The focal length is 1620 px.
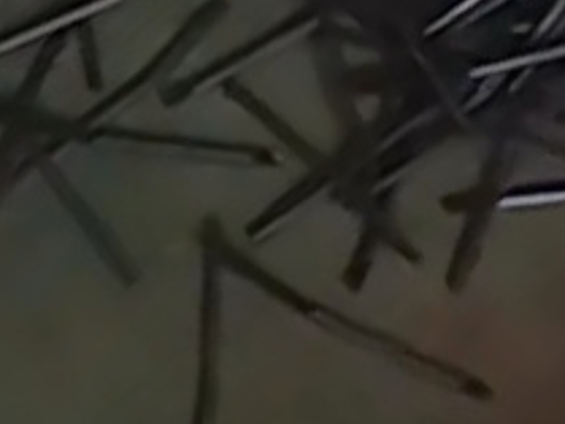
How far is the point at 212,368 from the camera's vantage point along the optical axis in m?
0.482

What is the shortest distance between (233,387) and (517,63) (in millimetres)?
139

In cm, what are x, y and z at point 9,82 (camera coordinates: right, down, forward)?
(-9.0, -4.3, 54.0)

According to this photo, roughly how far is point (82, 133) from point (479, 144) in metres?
0.127

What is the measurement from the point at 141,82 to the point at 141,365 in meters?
0.101

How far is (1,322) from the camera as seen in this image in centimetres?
49.4

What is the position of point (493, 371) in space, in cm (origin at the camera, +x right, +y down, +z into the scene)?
(6.2, 4.7, 47.5)

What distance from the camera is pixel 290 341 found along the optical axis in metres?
0.484

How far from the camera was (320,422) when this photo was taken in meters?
0.469

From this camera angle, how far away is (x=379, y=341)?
48.2 centimetres

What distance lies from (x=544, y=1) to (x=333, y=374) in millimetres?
143

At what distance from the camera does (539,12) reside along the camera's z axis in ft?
1.716

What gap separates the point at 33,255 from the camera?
508mm

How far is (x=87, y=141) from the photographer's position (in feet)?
1.707

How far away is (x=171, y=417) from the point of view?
1.557 feet

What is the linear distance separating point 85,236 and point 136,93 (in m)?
0.053

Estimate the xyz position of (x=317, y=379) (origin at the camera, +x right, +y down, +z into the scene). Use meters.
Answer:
(0.010, 0.050, 0.477)
